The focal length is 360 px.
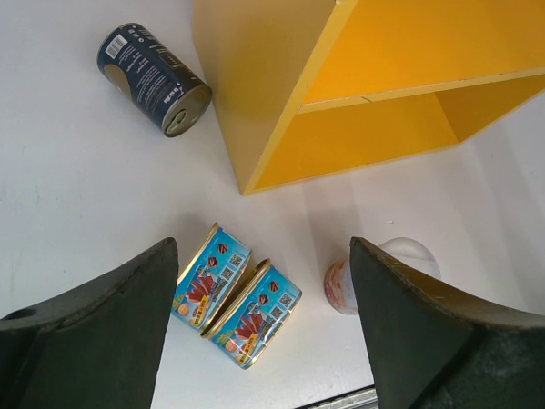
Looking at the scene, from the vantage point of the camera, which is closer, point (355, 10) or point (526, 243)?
point (355, 10)

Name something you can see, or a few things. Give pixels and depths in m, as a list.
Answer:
- dark steel can [154,78]: 0.366 m

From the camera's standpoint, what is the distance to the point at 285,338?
1.267ft

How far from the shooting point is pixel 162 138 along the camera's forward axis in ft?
1.39

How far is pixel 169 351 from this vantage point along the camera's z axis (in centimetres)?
35.4

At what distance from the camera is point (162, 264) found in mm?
126

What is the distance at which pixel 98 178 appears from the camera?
391mm

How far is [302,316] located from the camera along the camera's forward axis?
398 millimetres

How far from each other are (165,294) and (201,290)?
0.680 ft

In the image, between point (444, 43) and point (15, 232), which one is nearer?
point (444, 43)

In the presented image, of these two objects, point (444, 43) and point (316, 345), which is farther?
point (316, 345)

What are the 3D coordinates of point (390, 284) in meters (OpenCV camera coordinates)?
(0.034, 0.023, 0.102)

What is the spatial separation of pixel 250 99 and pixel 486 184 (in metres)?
0.40

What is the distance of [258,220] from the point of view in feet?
1.38

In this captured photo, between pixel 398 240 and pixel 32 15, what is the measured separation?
50.5cm

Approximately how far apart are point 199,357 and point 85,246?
6.49 inches

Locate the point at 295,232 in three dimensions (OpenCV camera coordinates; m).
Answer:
(0.027, 0.033, 0.428)

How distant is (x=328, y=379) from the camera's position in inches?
15.11
